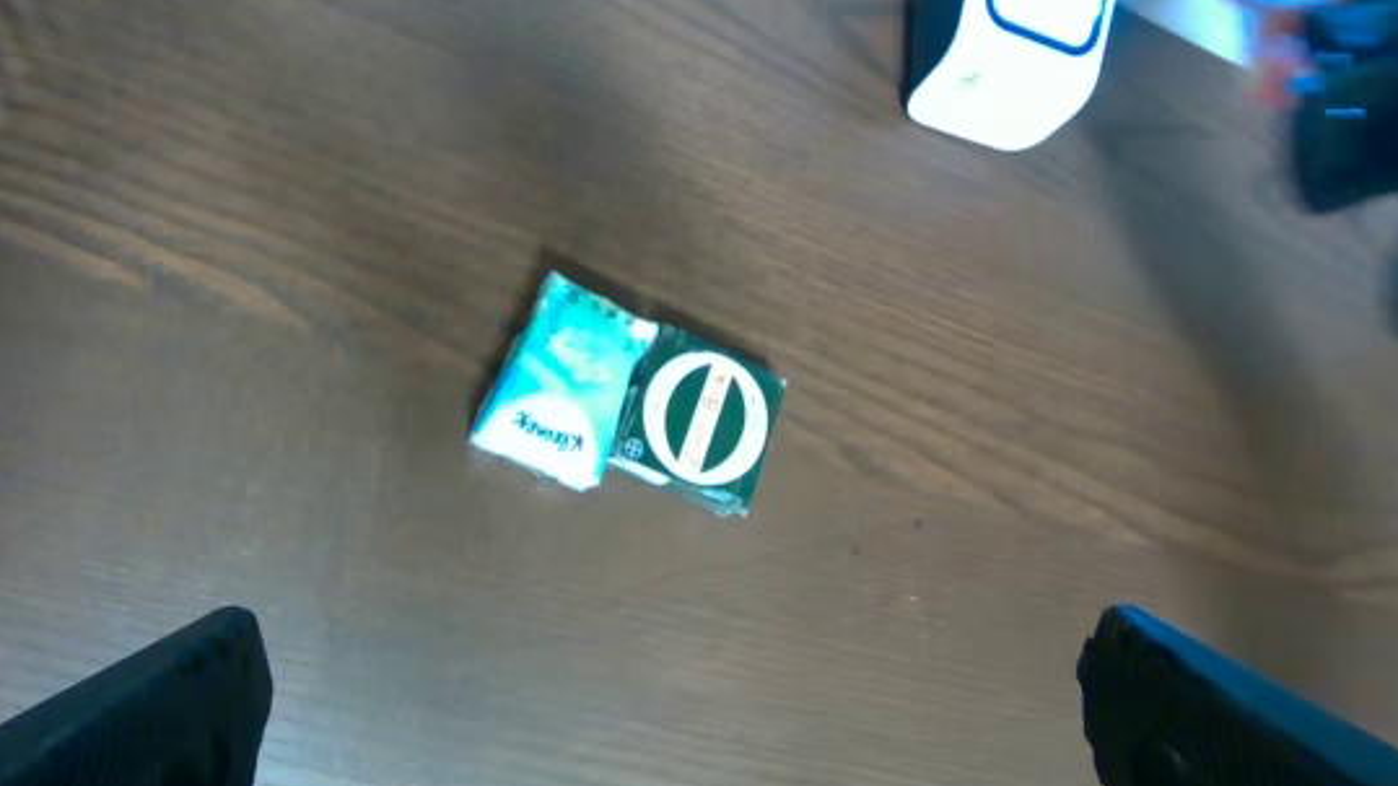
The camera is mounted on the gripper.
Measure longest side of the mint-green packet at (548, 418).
Roughly 0.073m
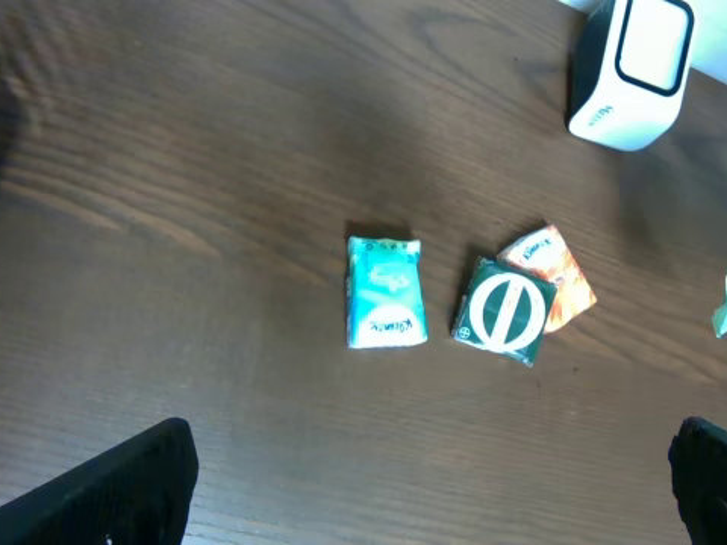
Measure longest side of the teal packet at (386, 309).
Roughly 0.072m
